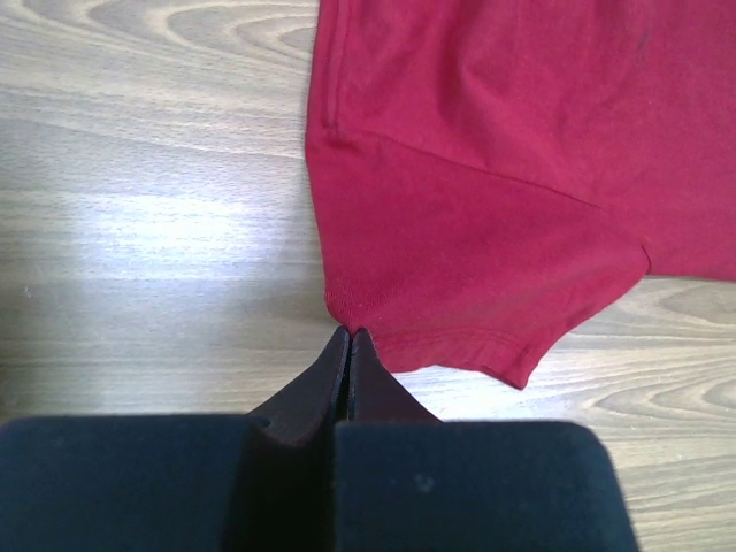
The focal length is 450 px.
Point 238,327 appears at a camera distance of 23.7cm.
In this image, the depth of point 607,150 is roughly 29.2cm.
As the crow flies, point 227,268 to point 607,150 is 25.0cm.
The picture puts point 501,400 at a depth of 27.5cm.
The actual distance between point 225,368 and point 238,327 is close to 2.2cm.
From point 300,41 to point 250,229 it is 10.7cm.
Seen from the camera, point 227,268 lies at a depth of 23.5cm.
